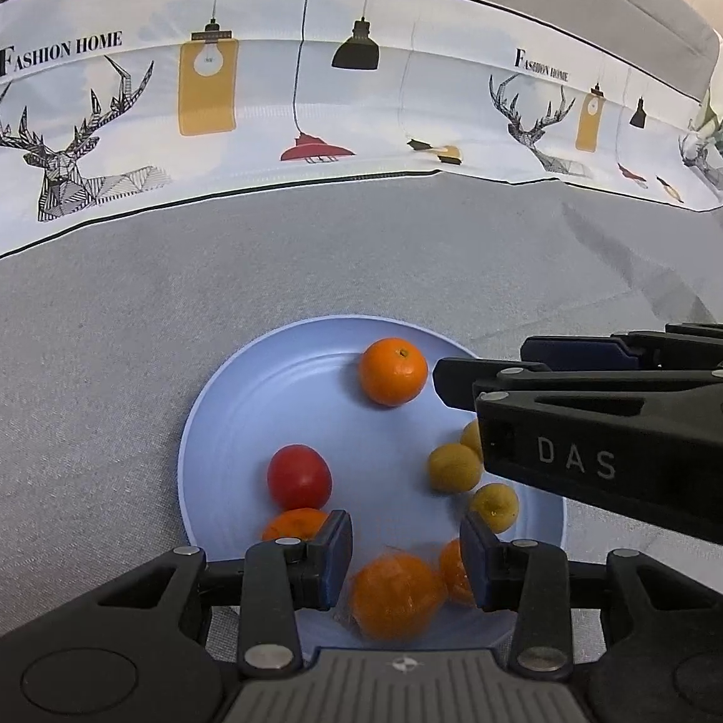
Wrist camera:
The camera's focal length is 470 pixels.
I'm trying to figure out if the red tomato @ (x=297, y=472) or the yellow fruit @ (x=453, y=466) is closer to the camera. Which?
the red tomato
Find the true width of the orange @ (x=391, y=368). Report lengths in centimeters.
3.9 cm
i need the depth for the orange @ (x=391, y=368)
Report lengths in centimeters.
26.1 cm
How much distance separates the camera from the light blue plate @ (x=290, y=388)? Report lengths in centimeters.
25.9 cm
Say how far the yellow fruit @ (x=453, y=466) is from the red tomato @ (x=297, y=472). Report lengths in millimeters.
82 mm
